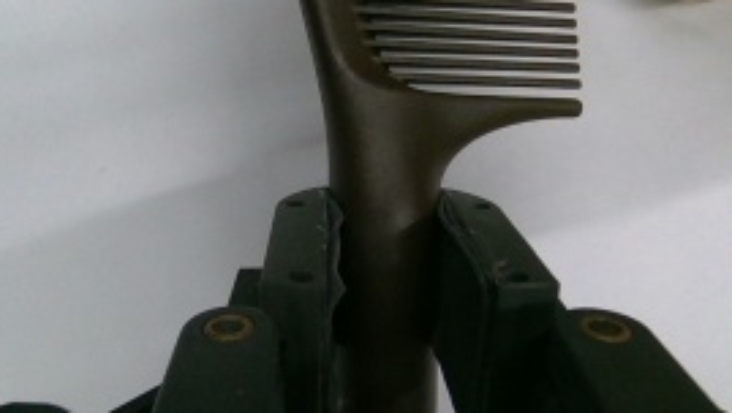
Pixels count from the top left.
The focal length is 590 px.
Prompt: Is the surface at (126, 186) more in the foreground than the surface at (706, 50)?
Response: yes

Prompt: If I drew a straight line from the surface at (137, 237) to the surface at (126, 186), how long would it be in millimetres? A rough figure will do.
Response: 12 mm

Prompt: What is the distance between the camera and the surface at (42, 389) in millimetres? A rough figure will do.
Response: 123 mm

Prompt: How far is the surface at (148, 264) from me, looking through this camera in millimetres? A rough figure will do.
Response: 132 mm

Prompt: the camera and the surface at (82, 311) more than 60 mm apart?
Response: yes

